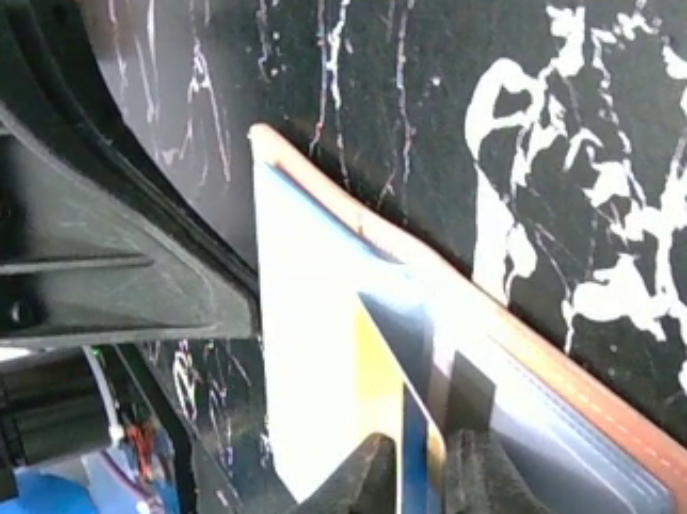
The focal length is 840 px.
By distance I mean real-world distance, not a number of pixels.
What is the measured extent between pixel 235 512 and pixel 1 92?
194 millimetres

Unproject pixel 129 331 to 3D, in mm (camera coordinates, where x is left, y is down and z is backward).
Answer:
(62, 22, -256)

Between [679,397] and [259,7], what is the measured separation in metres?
0.149

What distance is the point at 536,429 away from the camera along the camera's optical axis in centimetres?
14.0

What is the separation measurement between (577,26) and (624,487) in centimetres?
6.9

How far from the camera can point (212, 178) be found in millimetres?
281

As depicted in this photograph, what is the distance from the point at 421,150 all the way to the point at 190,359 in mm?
219

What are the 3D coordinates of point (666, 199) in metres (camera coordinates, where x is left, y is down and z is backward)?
(-0.044, -0.008, -0.110)

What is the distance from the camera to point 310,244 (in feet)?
0.673

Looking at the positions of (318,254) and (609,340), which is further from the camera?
(318,254)

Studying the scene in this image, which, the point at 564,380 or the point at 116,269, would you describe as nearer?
the point at 564,380

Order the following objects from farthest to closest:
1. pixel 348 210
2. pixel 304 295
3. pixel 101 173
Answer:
pixel 101 173 → pixel 304 295 → pixel 348 210

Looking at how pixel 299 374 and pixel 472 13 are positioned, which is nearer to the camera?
pixel 472 13

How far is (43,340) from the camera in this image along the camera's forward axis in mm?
258

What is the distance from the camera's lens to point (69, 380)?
0.464 meters

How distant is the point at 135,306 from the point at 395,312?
108 mm

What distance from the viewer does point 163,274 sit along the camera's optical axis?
252 mm

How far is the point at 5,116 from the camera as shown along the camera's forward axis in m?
0.243

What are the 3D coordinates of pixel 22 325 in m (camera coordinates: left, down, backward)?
(0.094, 0.021, -0.264)

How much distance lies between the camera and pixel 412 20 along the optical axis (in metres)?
0.158

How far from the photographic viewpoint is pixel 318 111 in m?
0.201

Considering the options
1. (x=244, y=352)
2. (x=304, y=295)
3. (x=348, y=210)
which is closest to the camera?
(x=348, y=210)

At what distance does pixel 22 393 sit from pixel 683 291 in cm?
40.7
